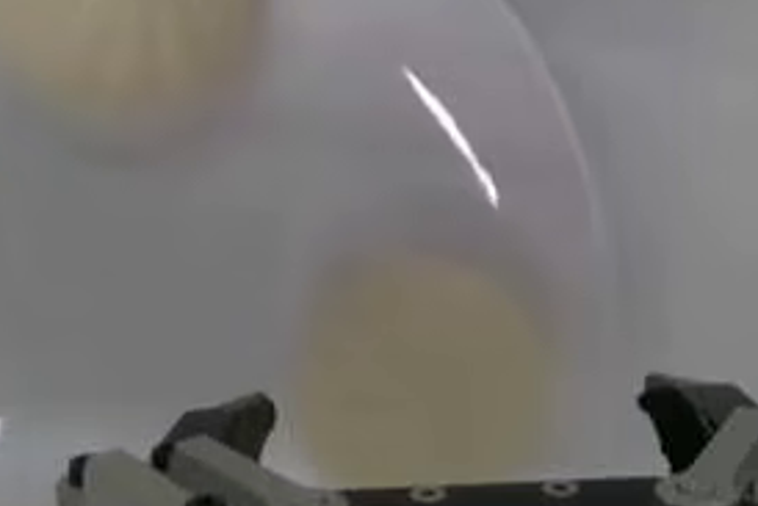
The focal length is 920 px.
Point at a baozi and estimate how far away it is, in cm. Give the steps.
Position in the image: (421, 369)
Edges: (302, 370), (554, 370)
Span in pixels = 554 - 302 = 252 px
Real span ≈ 8.6 cm
Depth = focal length × real span / span in pixels = 920 × 8.6 / 252 = 31.4 cm
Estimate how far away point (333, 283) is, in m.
0.288
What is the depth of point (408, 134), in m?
0.297
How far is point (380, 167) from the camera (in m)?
0.295
